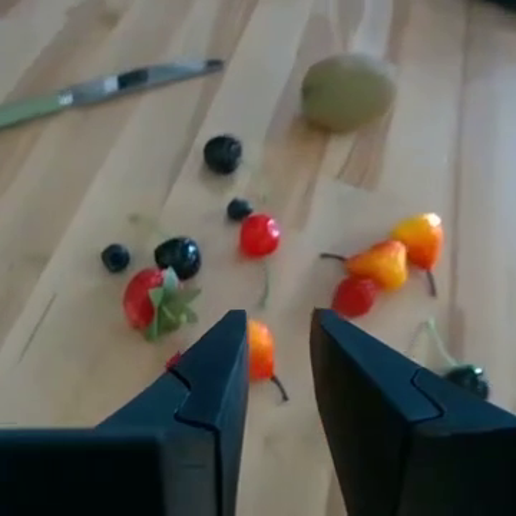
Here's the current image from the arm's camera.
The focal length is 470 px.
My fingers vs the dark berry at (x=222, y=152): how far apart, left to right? Left 0.024 metres
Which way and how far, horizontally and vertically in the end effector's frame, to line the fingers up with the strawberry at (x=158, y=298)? Left 0.052 metres, down 0.044 metres
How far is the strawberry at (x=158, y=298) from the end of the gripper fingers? ~0.128 metres
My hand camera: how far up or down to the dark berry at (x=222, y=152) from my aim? Up 0.013 metres
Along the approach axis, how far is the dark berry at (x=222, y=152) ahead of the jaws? ~0.198 metres
